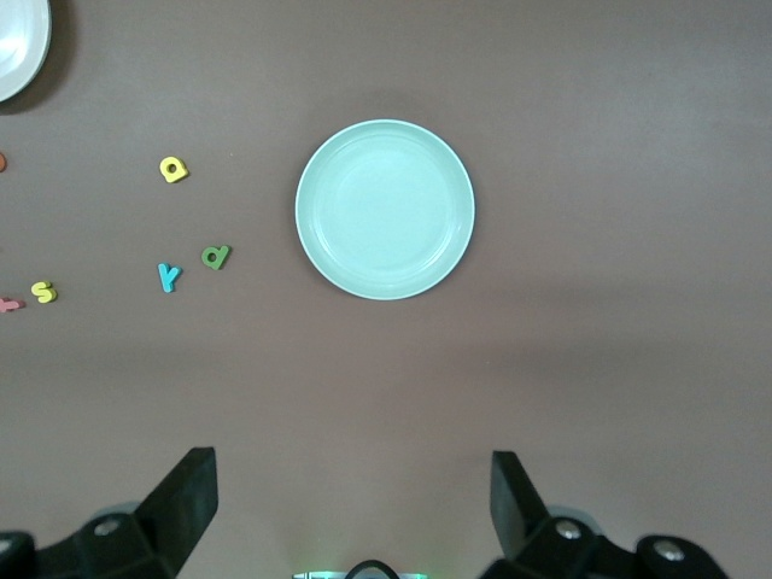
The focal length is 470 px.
Sideways distance, fingertips to the blue plate seen at (384, 204)? Reply in plain English.
Just about 9 mm right.

Along the approach direction, how far is the blue plate seen at (384, 204) past the fingertips? Reply in plain English.
Around 388 mm to go.

